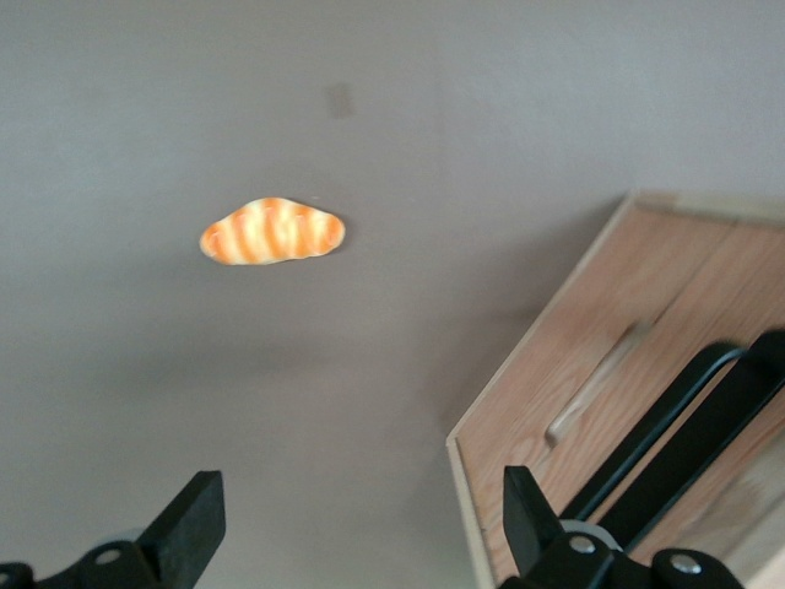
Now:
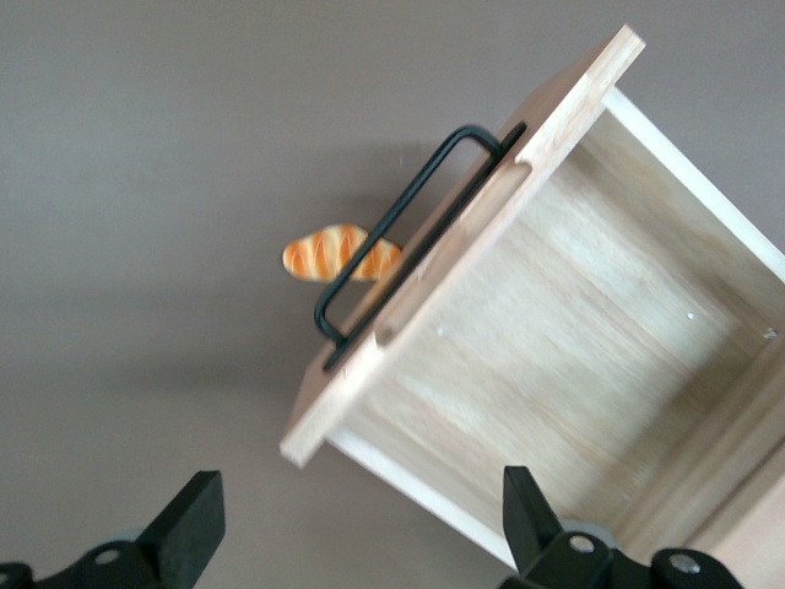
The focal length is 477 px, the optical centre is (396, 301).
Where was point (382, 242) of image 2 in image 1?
[312, 212]
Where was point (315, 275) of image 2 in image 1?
[241, 259]
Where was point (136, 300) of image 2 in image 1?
[52, 307]
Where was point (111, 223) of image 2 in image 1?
[4, 224]
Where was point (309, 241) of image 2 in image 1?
[228, 219]
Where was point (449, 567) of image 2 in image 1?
[443, 563]
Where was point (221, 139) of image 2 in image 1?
[109, 109]
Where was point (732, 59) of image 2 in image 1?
out of view
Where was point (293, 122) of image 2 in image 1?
[190, 77]
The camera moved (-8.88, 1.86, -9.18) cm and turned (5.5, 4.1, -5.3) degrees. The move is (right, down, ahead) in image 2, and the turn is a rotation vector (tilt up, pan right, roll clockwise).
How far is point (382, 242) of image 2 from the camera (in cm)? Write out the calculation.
Same point in image 1: (312, 212)
Lens distortion: small
With the camera's turn undone = (312, 212) rotated by (-5.5, -4.1, 5.3) degrees = (284, 249)
Disparity in x = 284 − 382 = -98 px
Pixels from centre = 284 − 396 = -112 px
Depth = (focal length × move right − pixels from centre × move ahead) / disparity = (477 × (-8.88) − (-112) × (-9.18)) / (-98) = (-4235.76 − 1028.16) / (-98) = -5263.92 / (-98) = 53.7 cm
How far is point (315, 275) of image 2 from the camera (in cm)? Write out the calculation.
Same point in image 1: (241, 259)
Lens distortion: small
With the camera's turn undone = (241, 259) rotated by (-5.5, -4.1, 5.3) degrees = (206, 288)
Disparity in x = 206 − 315 = -109 px
Pixels from centre = 206 − 396 = -190 px
Depth = (focal length × move right − pixels from centre × move ahead) / disparity = (477 × (-8.88) − (-190) × (-9.18)) / (-109) = (-4235.76 − 1744.2) / (-109) = -5979.96 / (-109) = 54.9 cm
